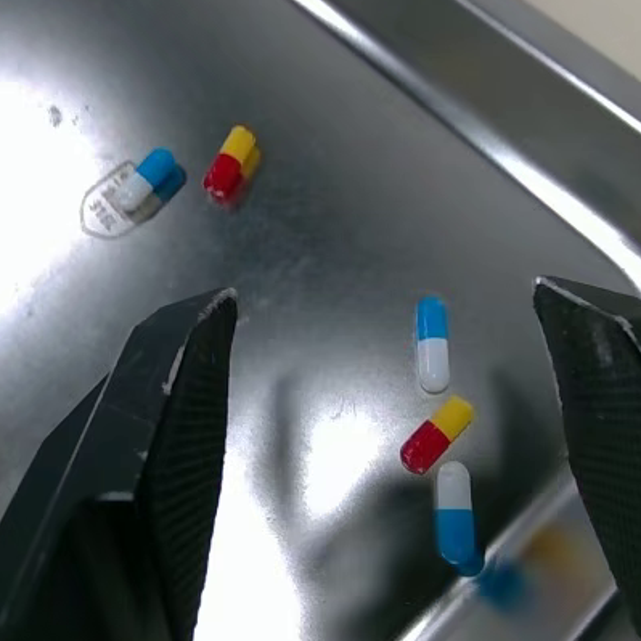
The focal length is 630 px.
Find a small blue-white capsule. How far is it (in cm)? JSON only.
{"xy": [431, 317], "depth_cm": 15.0}
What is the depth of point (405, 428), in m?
0.142
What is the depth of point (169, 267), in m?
0.163
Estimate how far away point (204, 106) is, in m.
0.185
